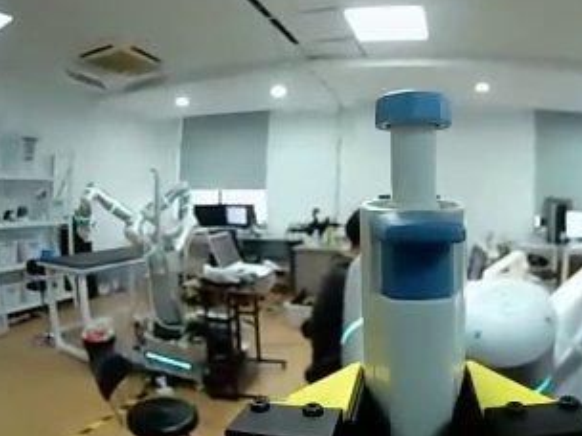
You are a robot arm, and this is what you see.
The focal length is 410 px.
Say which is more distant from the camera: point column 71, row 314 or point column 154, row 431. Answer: point column 71, row 314
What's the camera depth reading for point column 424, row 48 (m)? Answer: 3.33m
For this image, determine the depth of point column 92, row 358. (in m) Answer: 2.60m
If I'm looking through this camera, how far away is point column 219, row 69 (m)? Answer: 4.12m
